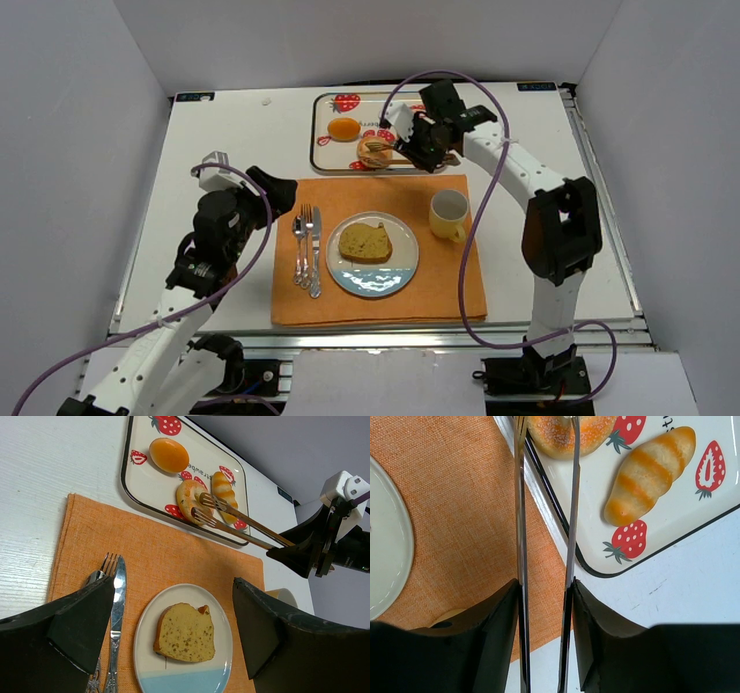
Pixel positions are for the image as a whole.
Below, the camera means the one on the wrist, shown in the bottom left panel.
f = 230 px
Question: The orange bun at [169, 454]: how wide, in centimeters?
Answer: 7.8 cm.

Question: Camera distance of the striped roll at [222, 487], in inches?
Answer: 20.7 in.

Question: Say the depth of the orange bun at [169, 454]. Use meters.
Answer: 0.428 m.

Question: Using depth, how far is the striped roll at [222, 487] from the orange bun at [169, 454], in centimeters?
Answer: 15.8 cm.

